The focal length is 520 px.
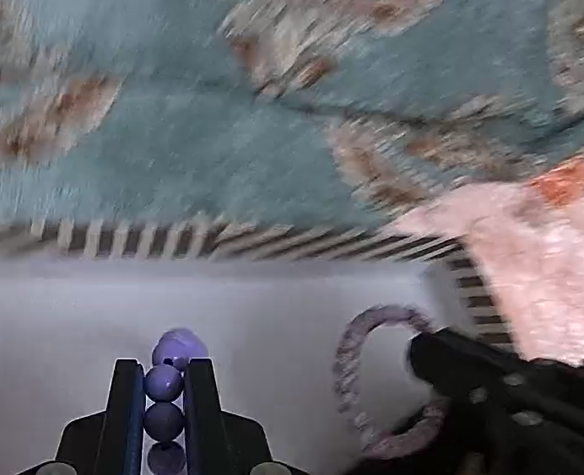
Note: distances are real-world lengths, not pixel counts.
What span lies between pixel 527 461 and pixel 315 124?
244mm

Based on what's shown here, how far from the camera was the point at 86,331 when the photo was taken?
7.70 inches

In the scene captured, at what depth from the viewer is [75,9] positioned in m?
0.23

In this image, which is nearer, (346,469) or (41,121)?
(346,469)

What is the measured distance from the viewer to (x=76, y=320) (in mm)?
196

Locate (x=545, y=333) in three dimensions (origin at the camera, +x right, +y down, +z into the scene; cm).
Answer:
(18.0, 6.4, 32.8)

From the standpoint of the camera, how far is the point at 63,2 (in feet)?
0.75

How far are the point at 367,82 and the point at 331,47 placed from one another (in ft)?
0.12

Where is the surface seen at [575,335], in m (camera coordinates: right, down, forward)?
(0.217, 0.069, 0.342)

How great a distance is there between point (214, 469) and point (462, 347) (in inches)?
4.79

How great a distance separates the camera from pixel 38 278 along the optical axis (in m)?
0.19

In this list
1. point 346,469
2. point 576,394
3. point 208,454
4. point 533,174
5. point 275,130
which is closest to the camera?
point 208,454

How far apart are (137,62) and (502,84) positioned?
0.26 meters

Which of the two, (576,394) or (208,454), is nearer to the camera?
(208,454)

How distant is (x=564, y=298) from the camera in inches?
13.76

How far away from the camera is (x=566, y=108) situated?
442mm

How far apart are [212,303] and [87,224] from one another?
0.225 feet

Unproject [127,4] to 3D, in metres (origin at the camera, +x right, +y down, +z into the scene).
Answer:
(-0.080, -0.122, 0.241)

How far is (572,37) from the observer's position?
15.50 inches

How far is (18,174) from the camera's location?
0.738 ft

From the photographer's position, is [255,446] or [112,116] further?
[112,116]

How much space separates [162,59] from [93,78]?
3.9 centimetres

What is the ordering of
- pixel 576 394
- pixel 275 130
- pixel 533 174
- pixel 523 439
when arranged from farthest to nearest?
pixel 533 174 > pixel 275 130 > pixel 576 394 > pixel 523 439
